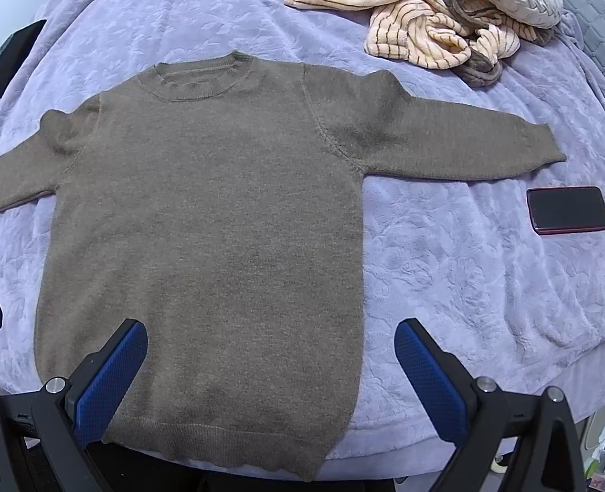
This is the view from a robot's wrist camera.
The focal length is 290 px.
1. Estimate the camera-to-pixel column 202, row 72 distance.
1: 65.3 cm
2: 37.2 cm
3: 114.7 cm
2
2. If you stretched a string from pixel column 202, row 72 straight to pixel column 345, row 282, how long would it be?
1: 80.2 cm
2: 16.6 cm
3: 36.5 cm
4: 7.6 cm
3
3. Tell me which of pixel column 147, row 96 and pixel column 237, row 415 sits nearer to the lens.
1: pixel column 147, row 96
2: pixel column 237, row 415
2
